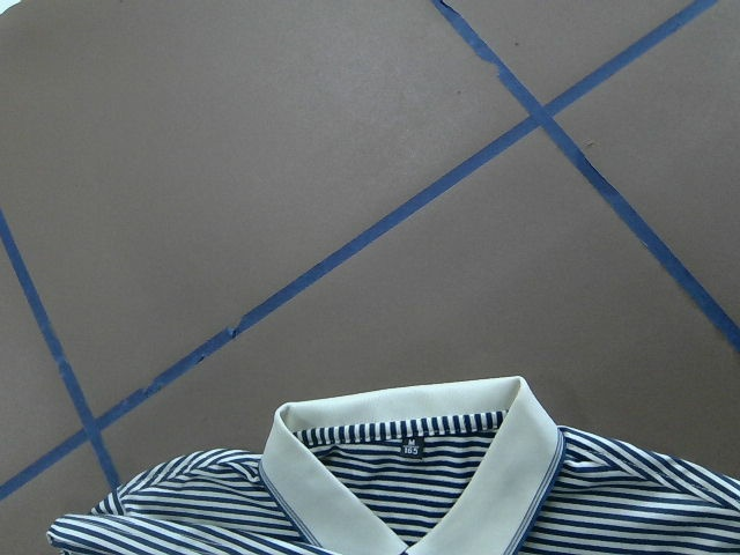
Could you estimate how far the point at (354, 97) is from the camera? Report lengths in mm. Approx. 409mm.
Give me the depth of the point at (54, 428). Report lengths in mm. Approx. 392mm.
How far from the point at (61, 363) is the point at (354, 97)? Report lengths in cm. Approx. 30.0cm.
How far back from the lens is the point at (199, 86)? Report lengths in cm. Approx. 44.1cm.
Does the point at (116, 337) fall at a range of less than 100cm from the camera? Yes.
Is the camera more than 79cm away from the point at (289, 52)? No.
